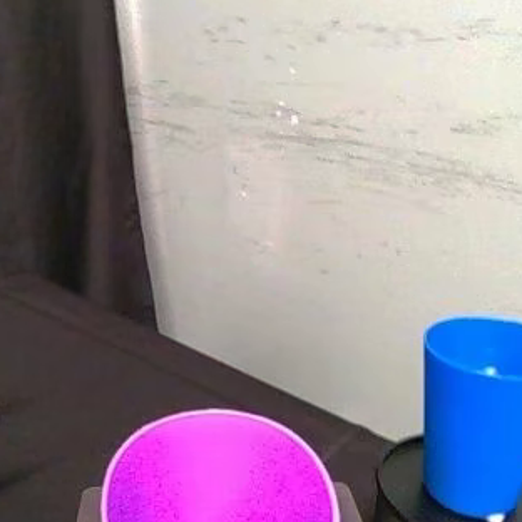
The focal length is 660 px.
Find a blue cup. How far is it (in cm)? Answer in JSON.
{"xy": [516, 360], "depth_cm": 32.1}
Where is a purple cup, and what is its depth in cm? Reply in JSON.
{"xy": [220, 502], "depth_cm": 16.9}
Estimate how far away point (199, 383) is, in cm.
60.8
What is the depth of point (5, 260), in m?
0.94
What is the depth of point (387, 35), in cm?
70.2
